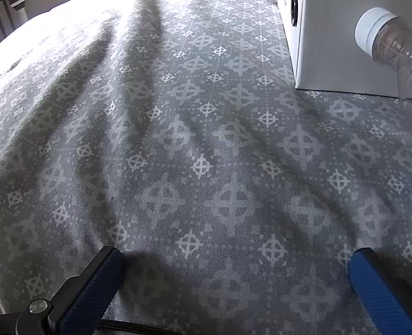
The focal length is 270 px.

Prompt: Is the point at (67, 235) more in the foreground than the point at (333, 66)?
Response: Yes

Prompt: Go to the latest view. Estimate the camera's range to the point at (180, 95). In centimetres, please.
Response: The z-distance from the camera to the point at (180, 95) is 18.2 centimetres.

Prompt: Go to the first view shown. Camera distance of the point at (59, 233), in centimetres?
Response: Relative to the camera, the point at (59, 233) sits at a depth of 12.9 centimetres.

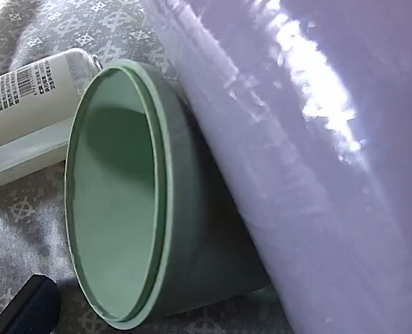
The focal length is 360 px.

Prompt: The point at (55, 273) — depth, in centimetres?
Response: The point at (55, 273) lies at roughly 13.5 centimetres from the camera.

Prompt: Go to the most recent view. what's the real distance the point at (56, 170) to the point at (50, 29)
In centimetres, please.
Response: The direct distance between the point at (56, 170) and the point at (50, 29) works out to 14.5 centimetres.

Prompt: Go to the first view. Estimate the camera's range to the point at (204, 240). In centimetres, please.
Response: The range from the camera to the point at (204, 240) is 12.0 centimetres.

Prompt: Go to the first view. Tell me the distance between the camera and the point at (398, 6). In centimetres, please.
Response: The point at (398, 6) sits 11.4 centimetres from the camera.

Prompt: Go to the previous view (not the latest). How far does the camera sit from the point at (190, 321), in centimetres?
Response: The distance from the camera to the point at (190, 321) is 9.9 centimetres.

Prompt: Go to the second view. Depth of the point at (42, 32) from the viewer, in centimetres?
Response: The range from the camera to the point at (42, 32) is 24.7 centimetres.

